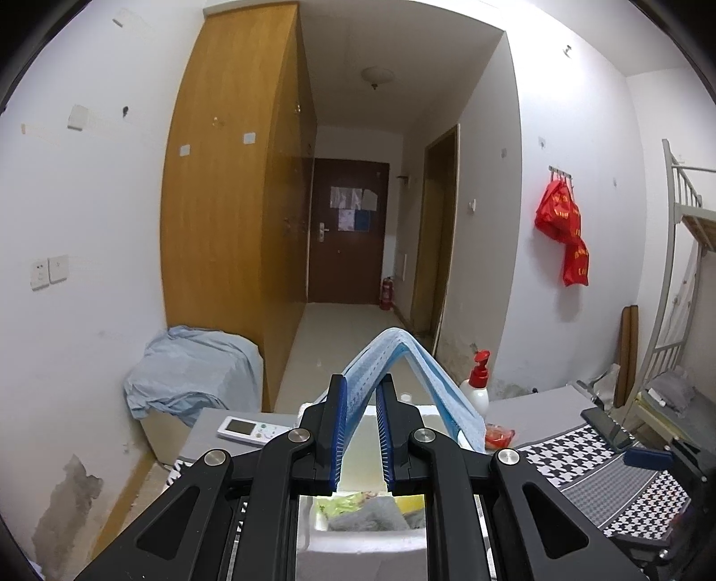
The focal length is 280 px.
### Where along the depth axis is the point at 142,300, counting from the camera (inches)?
roughly 39.7 in

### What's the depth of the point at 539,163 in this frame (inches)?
roughly 42.9 in

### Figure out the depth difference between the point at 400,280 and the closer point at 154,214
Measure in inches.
roughly 95.6 in

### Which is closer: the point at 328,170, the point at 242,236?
the point at 242,236

